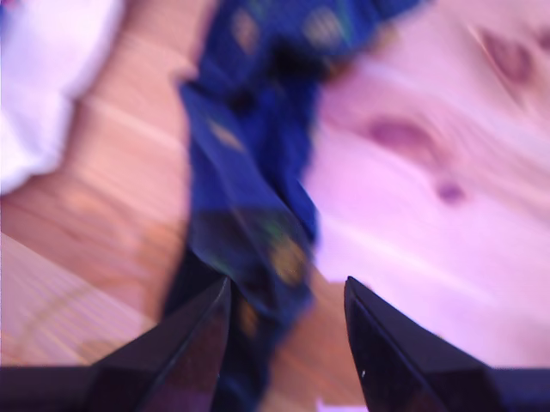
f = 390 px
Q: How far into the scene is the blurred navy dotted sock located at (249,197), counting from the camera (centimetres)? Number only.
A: 19.1
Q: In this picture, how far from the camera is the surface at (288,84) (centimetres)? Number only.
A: 21.6
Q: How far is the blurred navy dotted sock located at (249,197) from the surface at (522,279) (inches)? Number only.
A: 5.8
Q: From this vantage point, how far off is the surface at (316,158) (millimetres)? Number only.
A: 221
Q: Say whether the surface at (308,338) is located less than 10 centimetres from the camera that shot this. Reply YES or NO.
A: NO
